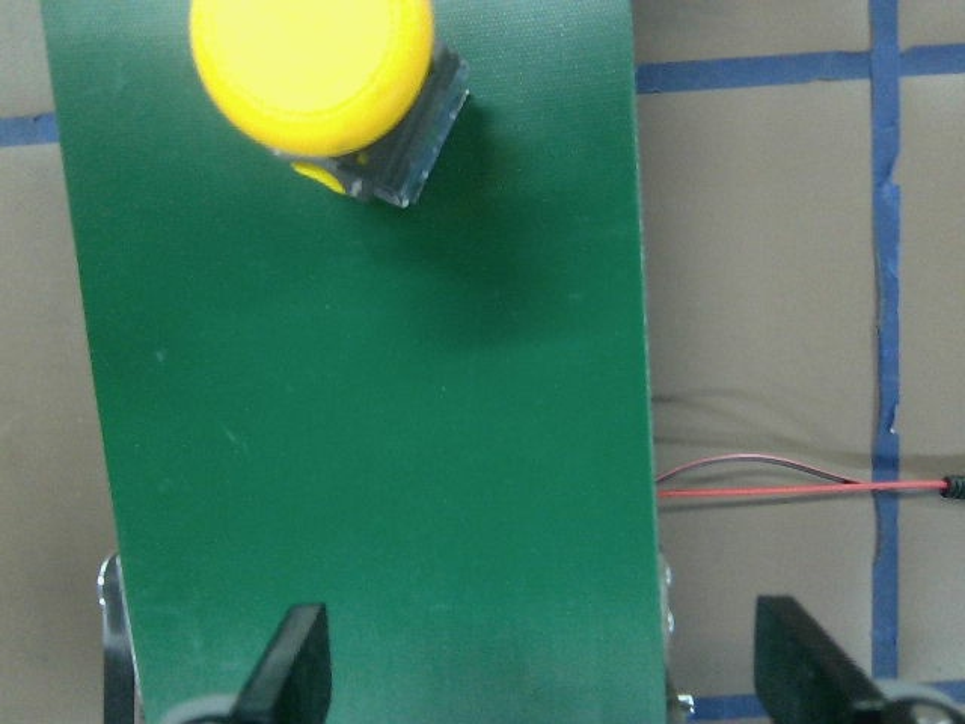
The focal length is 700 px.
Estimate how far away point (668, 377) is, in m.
0.259
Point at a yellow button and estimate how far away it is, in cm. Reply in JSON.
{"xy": [312, 76], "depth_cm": 10.9}
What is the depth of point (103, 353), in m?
0.187
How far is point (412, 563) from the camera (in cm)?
19.5
